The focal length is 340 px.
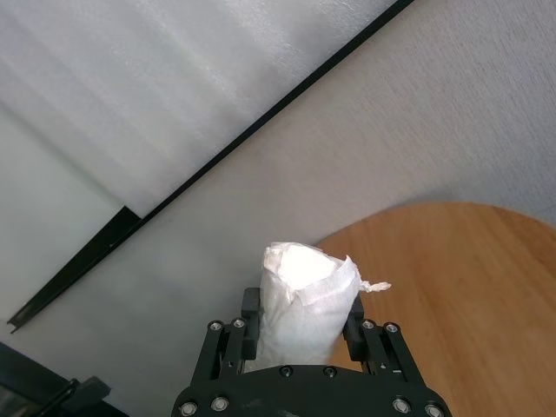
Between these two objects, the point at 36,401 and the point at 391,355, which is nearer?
the point at 391,355

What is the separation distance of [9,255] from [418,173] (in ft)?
4.079

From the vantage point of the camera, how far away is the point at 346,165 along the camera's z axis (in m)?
0.539

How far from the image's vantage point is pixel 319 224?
0.635 meters

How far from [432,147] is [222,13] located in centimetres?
33.0

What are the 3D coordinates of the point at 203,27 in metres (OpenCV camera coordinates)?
(-0.095, -0.235, 0.437)

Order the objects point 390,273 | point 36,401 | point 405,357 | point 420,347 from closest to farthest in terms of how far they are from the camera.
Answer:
point 405,357 → point 420,347 → point 390,273 → point 36,401

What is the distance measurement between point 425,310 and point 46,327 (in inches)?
65.73

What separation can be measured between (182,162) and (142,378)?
1386 mm

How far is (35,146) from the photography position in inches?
27.75

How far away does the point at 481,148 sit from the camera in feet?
1.515

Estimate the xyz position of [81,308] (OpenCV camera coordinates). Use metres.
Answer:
(-0.718, 0.359, 1.239)

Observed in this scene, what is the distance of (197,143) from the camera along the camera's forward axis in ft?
1.851

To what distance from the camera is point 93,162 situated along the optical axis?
26.05 inches

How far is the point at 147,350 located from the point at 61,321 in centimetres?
39.4

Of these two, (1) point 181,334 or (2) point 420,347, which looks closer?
(2) point 420,347

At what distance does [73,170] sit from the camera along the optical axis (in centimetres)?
71.6

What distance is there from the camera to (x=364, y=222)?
0.585m

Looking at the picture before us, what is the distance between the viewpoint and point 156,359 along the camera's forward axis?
1.359m

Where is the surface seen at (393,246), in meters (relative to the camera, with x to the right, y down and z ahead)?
(0.165, 0.051, 0.489)

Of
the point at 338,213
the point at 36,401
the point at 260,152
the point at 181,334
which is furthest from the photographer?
the point at 36,401

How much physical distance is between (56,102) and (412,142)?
0.592 meters

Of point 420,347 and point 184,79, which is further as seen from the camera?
point 184,79
